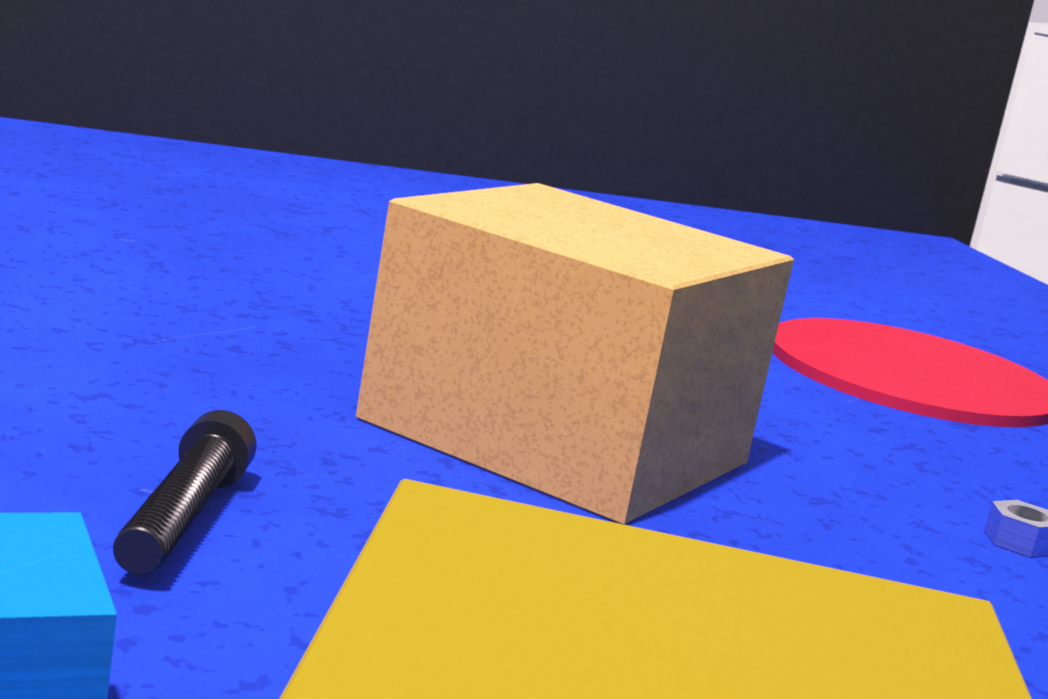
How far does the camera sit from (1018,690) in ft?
0.800

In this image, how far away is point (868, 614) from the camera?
10.31 inches

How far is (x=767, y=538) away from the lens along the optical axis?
0.373m

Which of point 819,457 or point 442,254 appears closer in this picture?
point 442,254

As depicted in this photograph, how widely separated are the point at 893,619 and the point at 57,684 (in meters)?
0.135

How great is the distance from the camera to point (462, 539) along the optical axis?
0.858 ft

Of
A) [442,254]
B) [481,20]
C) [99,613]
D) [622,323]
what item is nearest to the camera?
[99,613]

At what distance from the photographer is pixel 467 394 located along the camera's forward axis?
1.253 ft

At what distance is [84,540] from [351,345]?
234 mm

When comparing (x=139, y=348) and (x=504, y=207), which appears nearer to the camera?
(x=504, y=207)

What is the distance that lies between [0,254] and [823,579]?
1.032 feet

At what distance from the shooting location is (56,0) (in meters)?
0.692

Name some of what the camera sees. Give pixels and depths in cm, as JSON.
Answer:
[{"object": "coaster", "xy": [914, 372], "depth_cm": 53.6}, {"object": "nut", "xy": [1018, 527], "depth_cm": 39.2}]

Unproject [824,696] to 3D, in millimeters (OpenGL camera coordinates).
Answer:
(44, -51, -230)

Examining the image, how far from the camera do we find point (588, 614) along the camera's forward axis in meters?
0.243

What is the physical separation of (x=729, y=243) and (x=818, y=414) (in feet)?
0.311

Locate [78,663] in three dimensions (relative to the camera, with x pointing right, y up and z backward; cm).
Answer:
(-6.0, -4.3, -21.1)

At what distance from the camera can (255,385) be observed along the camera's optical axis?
1.358 ft
